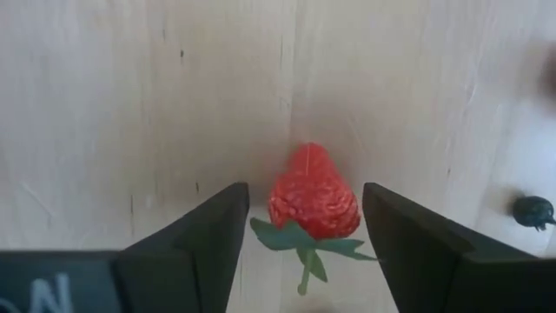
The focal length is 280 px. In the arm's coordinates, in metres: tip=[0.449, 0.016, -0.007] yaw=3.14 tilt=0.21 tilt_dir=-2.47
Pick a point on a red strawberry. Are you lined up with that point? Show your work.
Red strawberry: at (314, 200)
Going straight down, the gripper lands at: (306, 205)
Offset right in the picture ≈ -0.003 m
Offset up in the picture ≈ 0.009 m
Picture right, in the arm's axes = (cos(yaw), sin(yaw)) = (cos(3.14), sin(3.14)) = (-1.000, 0.002)
Picture up, in the arm's axes = (-sin(yaw), cos(yaw)) = (-0.002, -1.000)
Move = offset right · picture right + offset up · picture up = -0.003 · (-1.000, 0.002) + 0.009 · (-0.002, -1.000) = (0.003, -0.009) m
Target = tip + move = (0.449, 0.016) + (0.003, -0.009) = (0.452, 0.007) m
Distance to move = √(0.003² + (-0.009)²) = 0.009 m
Lined up (within 0.02 m)? 0.009 < 0.02, so yes
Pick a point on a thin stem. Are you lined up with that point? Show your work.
Thin stem: at (301, 288)
Going straight down, the gripper lands at: (306, 205)
Offset right in the picture ≈ 0.000 m
Offset up in the picture ≈ -0.042 m
Picture right, in the arm's axes = (cos(yaw), sin(yaw)) = (cos(3.14), sin(3.14)) = (-1.000, 0.002)
Picture up, in the arm's axes = (-sin(yaw), cos(yaw)) = (-0.002, -1.000)
Move = offset right · picture right + offset up · picture up = 0.000 · (-1.000, 0.002) + (-0.042) · (-0.002, -1.000) = (0.000, 0.042) m
Target = tip + move = (0.449, 0.016) + (0.000, 0.042) = (0.449, 0.058) m
Distance to move = √(0.000² + 0.042²) = 0.042 m
Lined up (within 0.02 m)? 0.042 ≥ 0.02, so no
